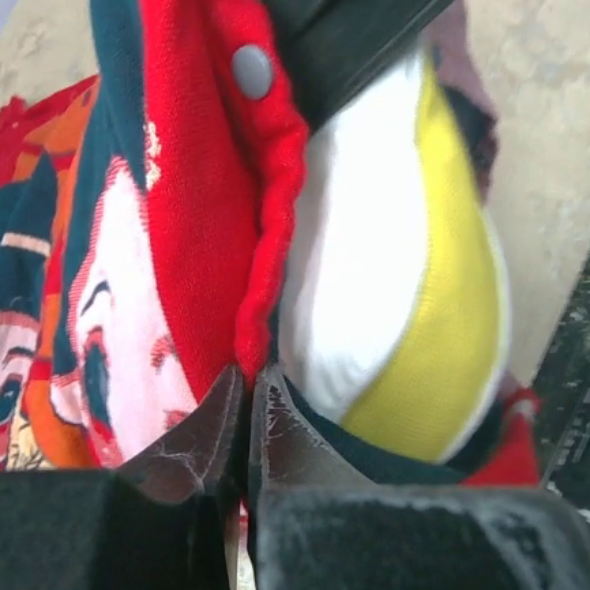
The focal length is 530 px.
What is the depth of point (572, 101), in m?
0.448
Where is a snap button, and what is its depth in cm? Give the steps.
Location: (252, 71)
Opposite edges: (252, 45), (252, 98)
Span in pixels = 98 − 45 = 53 px
True span ≈ 1.4 cm
Distance from the camera = focal length × true span ÷ span in pixels = 530 × 1.4 ÷ 53 = 14.0 cm
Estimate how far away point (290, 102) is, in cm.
14.9
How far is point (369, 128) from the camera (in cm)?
15.2
